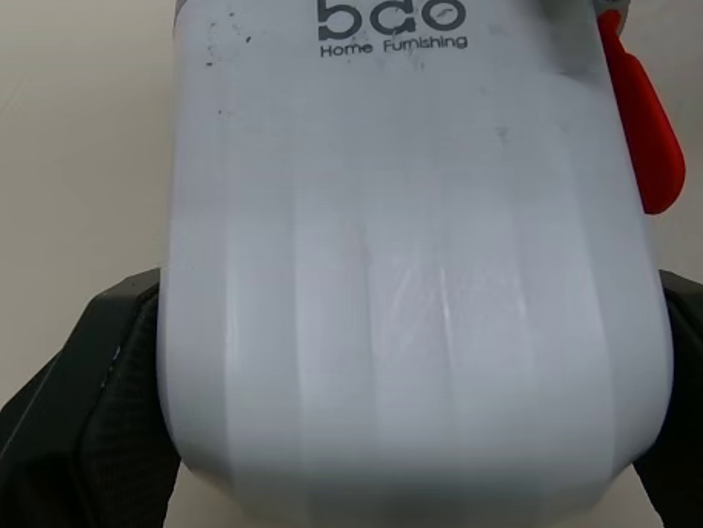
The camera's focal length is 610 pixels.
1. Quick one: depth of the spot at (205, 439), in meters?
Measured from the camera, the spot at (205, 439) is 0.065 m away.
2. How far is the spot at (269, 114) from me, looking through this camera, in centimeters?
The spot at (269, 114) appears at a camera distance of 7.5 cm.
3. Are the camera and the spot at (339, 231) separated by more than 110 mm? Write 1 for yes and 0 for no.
0
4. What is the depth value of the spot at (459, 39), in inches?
The spot at (459, 39) lies at roughly 3.0 in from the camera.
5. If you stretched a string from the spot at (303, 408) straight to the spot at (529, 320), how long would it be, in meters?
Between the spot at (303, 408) and the spot at (529, 320), the distance is 0.025 m.
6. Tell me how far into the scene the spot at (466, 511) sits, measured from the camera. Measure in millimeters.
The z-distance from the camera to the spot at (466, 511) is 65 mm.
